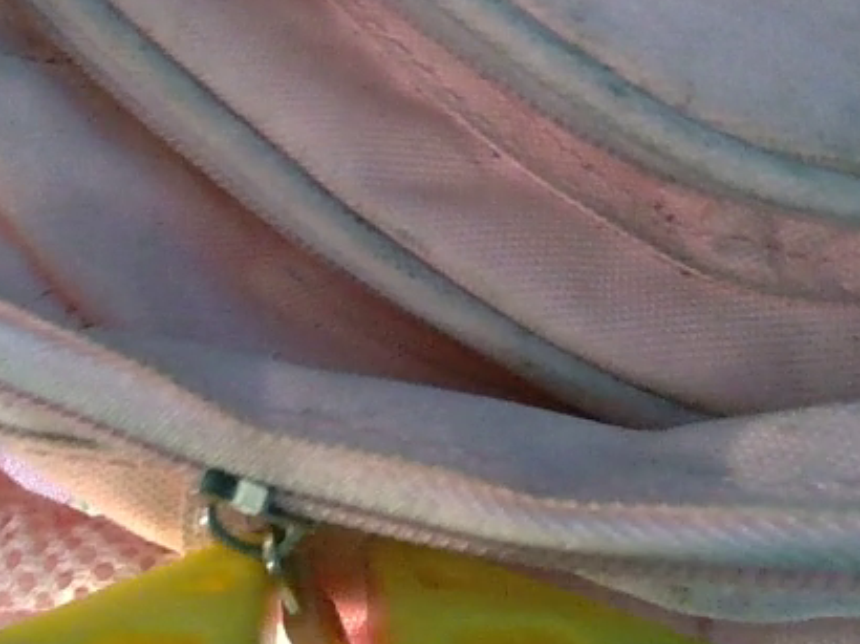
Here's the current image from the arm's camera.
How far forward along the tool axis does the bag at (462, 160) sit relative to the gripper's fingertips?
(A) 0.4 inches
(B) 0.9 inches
(B)
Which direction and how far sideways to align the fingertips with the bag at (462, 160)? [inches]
0.6 inches right
